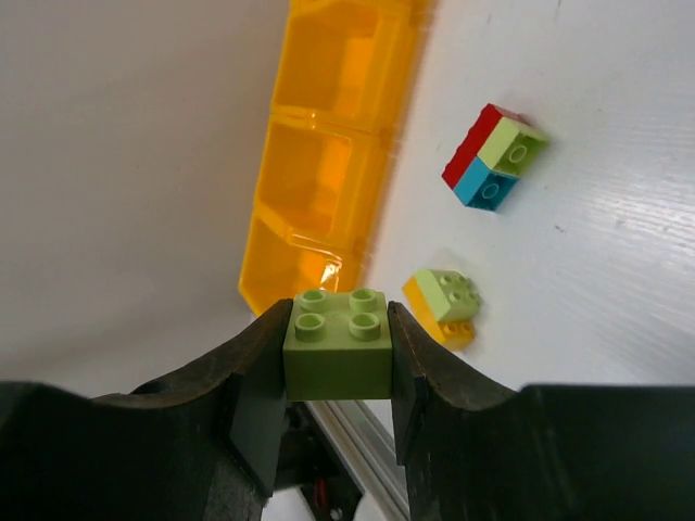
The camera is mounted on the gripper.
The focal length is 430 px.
sensor-to-pale green brick seen at (337, 348) distance (cm)	11.8
depth at the spot at pixel (641, 265) (cm)	23.4
the spot at pixel (115, 76) depth (from camera) (cm)	54.1
the spot at pixel (630, 141) depth from viewpoint (cm)	24.3
Distance (the spot at pixel (630, 141), the pale green brick seen at (337, 348)) (cm)	22.6
the spot at pixel (19, 62) depth estimate (cm)	49.4
